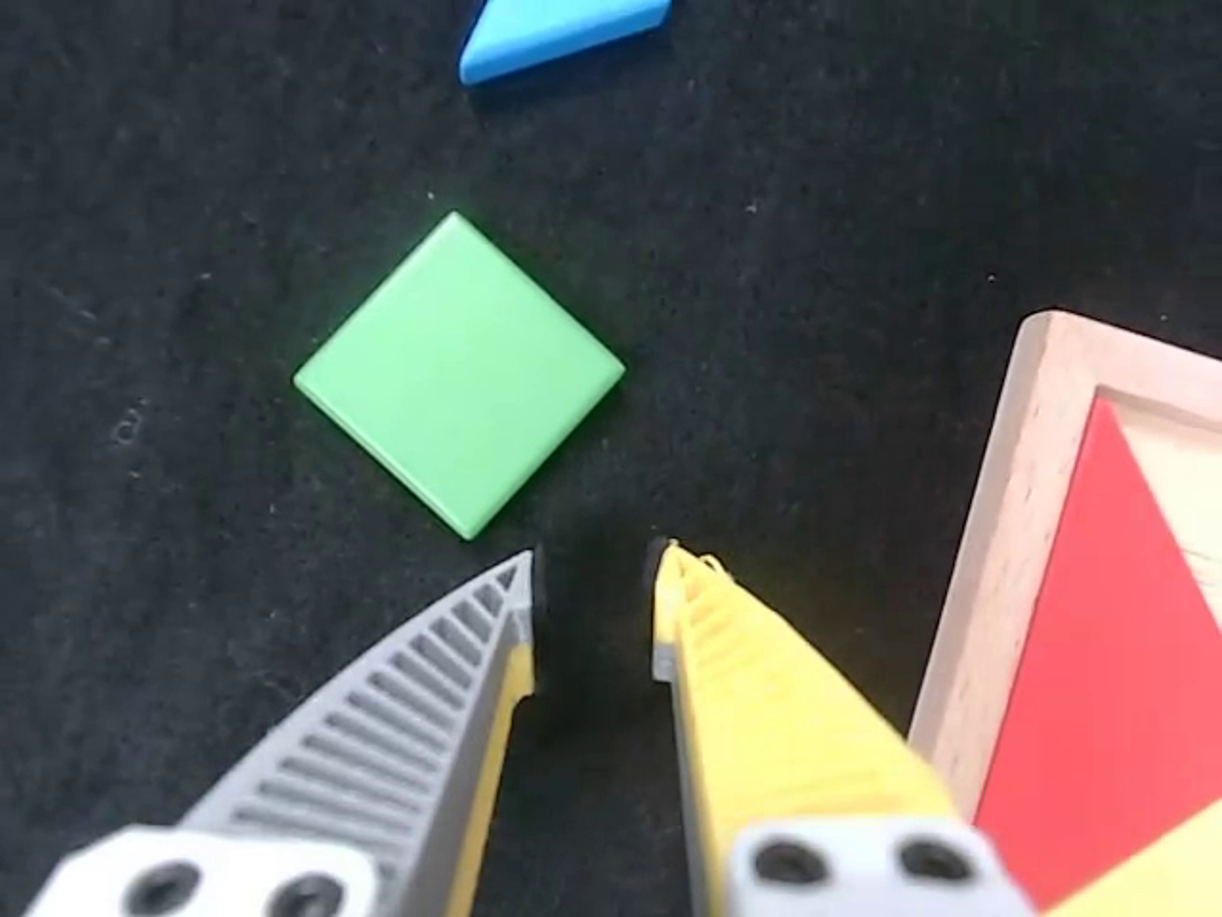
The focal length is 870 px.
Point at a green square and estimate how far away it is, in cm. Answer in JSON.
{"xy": [457, 373], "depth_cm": 12.7}
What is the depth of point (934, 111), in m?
0.15
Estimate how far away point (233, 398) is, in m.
0.13
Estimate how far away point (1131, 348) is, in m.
0.14
